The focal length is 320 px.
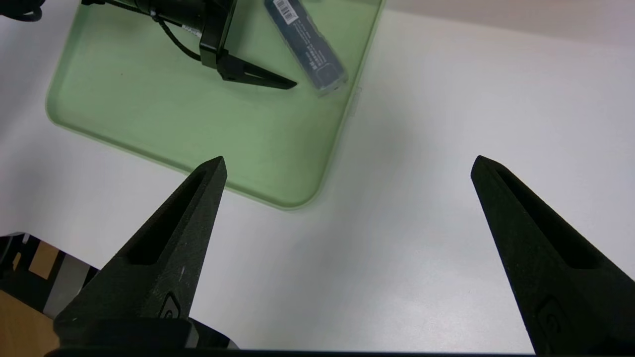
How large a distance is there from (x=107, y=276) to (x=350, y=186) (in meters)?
0.259

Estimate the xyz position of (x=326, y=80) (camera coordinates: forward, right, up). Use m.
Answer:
(0.315, 0.006, 0.098)

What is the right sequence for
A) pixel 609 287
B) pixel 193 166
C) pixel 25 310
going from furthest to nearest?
pixel 25 310
pixel 193 166
pixel 609 287

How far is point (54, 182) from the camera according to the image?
0.403 metres

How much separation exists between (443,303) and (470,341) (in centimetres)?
3.7

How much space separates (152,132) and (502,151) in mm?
371

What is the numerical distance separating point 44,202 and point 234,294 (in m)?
0.286

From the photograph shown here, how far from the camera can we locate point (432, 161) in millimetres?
300

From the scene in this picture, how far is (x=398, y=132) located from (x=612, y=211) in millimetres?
187

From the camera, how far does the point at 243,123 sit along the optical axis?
34.8cm

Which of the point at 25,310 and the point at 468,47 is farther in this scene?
the point at 25,310

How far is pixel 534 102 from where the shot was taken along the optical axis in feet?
0.935

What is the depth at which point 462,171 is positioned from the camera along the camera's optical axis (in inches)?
11.52

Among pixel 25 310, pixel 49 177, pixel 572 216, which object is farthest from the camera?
pixel 25 310

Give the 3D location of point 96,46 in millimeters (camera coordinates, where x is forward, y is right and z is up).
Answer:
(408, -286, 172)

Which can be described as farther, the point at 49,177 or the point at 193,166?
the point at 49,177

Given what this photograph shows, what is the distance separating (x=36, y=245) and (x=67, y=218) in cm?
22.0

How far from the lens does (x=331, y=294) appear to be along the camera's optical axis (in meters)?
0.307

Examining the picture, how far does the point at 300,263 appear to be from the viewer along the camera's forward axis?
1.043ft

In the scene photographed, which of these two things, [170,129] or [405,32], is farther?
[170,129]

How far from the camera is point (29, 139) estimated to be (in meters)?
0.420

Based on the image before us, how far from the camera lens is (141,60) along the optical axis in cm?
38.9

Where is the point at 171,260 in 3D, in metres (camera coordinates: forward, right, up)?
(0.074, -0.034, -0.018)
